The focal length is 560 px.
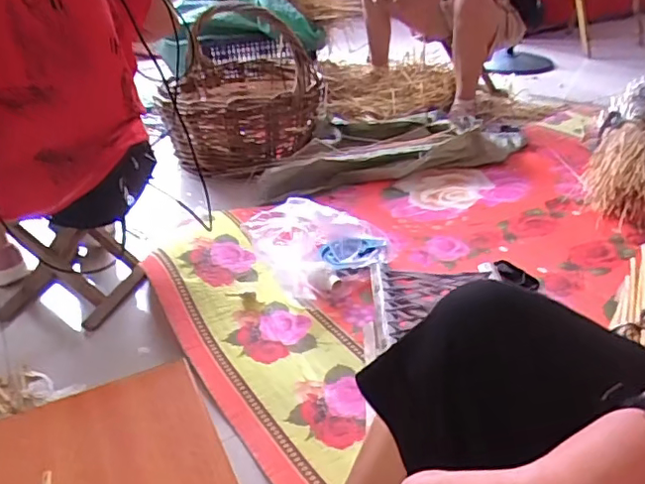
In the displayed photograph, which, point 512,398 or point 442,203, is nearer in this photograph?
point 512,398

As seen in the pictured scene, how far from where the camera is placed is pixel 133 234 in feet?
4.72

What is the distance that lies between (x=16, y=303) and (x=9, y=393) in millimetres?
280

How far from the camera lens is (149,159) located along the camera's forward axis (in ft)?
3.51

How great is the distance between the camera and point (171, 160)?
1.78 metres

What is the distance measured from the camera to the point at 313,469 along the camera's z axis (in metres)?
0.84

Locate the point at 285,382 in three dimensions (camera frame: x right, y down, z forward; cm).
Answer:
(-6.5, 24.9, 98.9)

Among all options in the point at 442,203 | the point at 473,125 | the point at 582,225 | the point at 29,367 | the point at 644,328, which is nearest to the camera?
the point at 644,328

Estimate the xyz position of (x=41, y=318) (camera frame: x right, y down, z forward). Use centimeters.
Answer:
(-58.4, 15.9, 115.0)

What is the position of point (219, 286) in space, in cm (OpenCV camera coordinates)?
(-21.8, 9.3, 117.9)

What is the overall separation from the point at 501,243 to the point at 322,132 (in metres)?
0.73

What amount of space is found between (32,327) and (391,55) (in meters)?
2.20

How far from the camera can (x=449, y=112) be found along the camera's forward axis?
201.0cm

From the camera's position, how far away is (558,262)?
4.204ft

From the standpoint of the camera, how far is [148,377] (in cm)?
70.4

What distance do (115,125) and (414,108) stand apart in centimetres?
121.2

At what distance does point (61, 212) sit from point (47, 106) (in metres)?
0.18

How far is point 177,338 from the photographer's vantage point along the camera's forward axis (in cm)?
106.5

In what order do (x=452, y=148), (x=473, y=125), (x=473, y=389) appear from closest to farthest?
(x=473, y=389), (x=452, y=148), (x=473, y=125)

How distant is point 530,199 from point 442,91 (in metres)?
0.75

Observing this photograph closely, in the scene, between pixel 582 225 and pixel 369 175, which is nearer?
pixel 582 225

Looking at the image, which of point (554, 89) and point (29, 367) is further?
point (554, 89)

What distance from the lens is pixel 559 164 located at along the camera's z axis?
1757mm
